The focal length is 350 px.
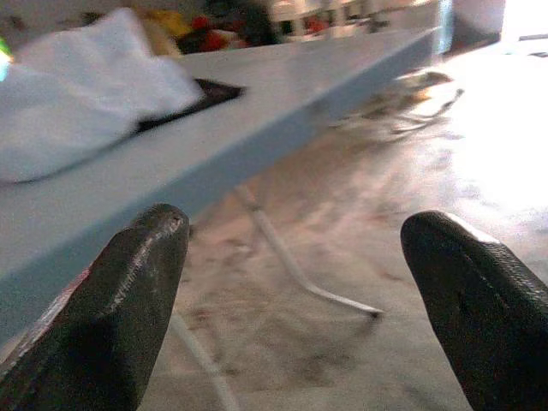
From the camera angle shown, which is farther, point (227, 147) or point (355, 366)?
point (355, 366)

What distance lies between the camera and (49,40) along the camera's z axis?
0.406 metres

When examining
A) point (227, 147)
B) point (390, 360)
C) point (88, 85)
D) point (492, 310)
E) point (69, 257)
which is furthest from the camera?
point (390, 360)

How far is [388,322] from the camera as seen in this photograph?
3.184ft

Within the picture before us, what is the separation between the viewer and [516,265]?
2.61 inches

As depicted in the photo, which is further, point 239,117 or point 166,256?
point 239,117

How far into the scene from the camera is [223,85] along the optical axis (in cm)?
44.7

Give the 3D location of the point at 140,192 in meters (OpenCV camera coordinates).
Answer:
(-0.102, -0.009, 0.260)

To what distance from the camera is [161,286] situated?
7.9 centimetres

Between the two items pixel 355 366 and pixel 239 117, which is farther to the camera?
pixel 355 366

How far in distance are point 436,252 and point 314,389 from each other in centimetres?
90.6

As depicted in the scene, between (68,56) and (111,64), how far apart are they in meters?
0.046

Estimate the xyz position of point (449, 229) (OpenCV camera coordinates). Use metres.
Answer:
(0.040, 0.006, 0.081)

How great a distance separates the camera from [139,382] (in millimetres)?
70

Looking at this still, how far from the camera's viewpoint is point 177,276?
0.305 feet

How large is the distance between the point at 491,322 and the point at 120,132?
1.246ft

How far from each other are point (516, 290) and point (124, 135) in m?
0.381

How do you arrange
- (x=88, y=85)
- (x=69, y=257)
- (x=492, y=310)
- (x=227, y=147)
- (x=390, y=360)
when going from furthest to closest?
(x=390, y=360) → (x=88, y=85) → (x=227, y=147) → (x=69, y=257) → (x=492, y=310)

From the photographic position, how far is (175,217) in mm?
92

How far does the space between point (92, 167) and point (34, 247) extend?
112 mm

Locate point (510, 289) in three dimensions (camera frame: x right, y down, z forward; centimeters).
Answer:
(4.1, 1.5, 6.1)

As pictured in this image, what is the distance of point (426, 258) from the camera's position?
8.8 centimetres

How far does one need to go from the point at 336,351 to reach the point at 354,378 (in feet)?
0.274
